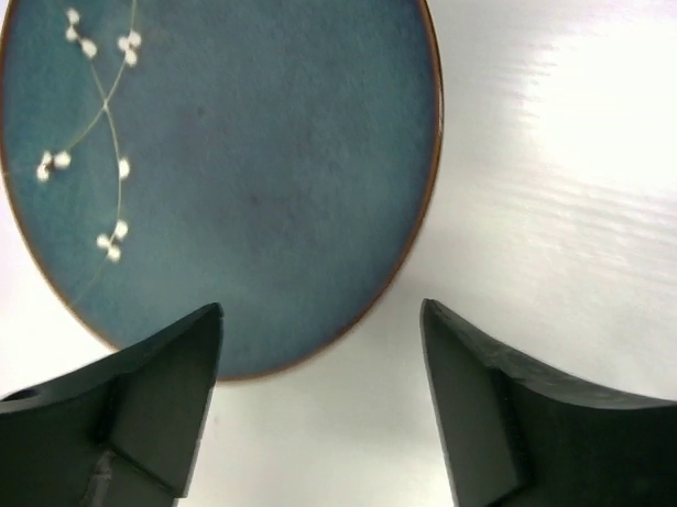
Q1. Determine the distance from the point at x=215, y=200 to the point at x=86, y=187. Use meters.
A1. It comes to 0.072 meters.

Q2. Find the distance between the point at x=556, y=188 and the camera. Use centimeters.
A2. Somewhere near 15.7 centimeters.

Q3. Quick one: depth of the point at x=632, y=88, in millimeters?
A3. Around 145 millimeters.

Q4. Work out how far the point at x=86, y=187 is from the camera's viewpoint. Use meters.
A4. Estimated at 0.209 meters.

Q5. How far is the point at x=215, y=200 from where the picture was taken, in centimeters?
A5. The point at x=215, y=200 sits about 18.8 centimeters away.

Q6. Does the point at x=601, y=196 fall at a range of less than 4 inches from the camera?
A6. Nope

